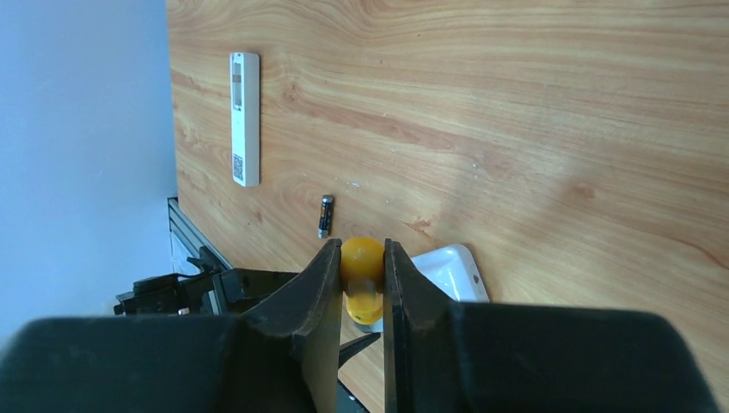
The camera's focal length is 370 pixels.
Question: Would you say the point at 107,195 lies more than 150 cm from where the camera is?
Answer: no

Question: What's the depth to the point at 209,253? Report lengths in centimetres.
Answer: It's about 62.1 cm away.

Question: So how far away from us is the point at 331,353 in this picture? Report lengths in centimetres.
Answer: Looks like 8.7 cm.

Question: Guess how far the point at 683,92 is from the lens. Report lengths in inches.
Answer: Maybe 5.9 in.

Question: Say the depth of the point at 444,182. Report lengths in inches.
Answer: Around 9.6 in.

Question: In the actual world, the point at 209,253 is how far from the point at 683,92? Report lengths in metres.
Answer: The distance is about 0.624 m.

